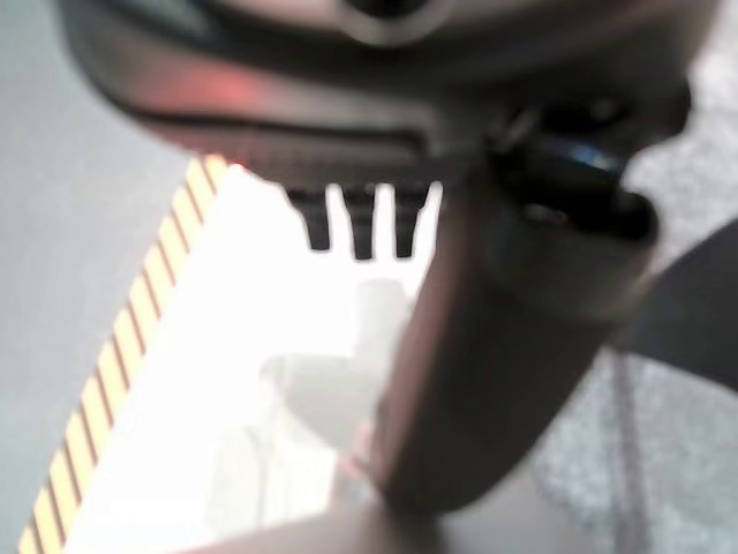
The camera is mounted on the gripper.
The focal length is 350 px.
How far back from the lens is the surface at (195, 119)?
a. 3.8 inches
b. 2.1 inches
b.

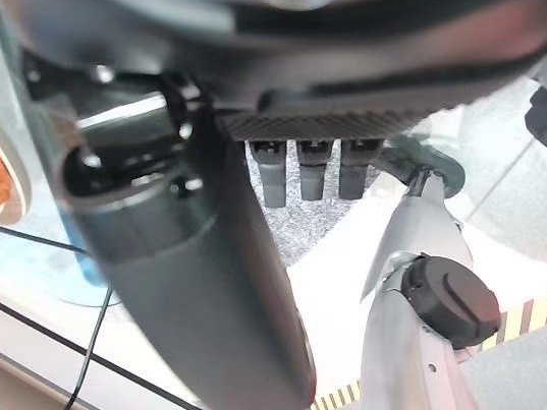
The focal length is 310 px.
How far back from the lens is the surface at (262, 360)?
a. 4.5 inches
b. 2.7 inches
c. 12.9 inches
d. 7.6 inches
b.

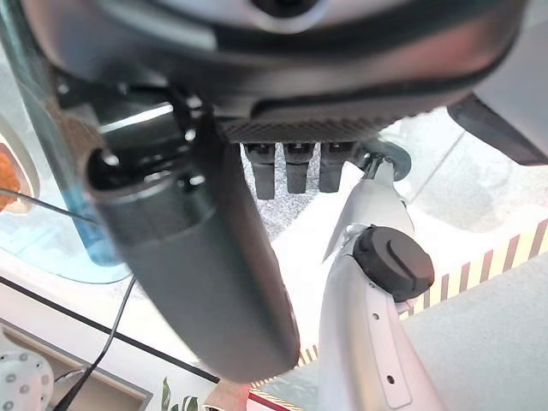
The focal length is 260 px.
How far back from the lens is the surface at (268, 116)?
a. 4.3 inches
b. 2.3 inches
b.

